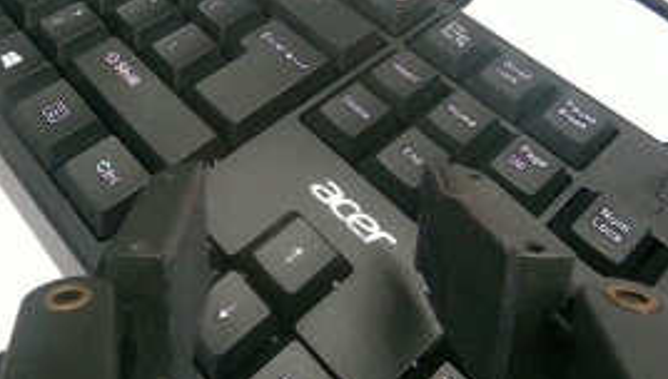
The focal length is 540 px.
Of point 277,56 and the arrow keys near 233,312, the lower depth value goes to the arrow keys near 233,312.
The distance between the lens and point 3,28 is 14.0 cm.
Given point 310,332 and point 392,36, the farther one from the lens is point 392,36.
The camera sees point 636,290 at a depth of 7.1 cm.
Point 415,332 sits 11.4 cm from the camera.
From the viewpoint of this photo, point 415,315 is 11.6 cm away.
